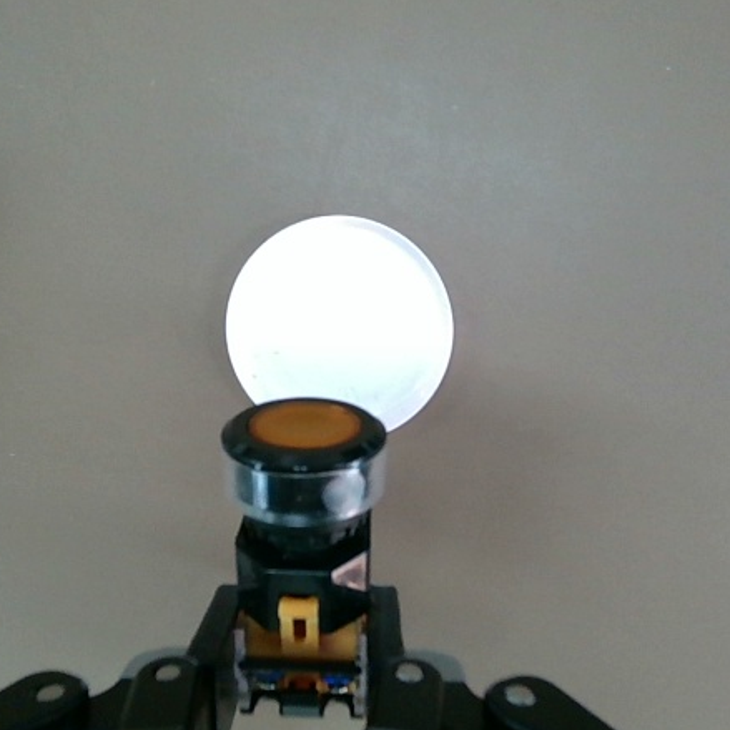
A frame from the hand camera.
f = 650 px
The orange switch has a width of 3.2 centimeters.
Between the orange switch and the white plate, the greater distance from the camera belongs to the white plate.
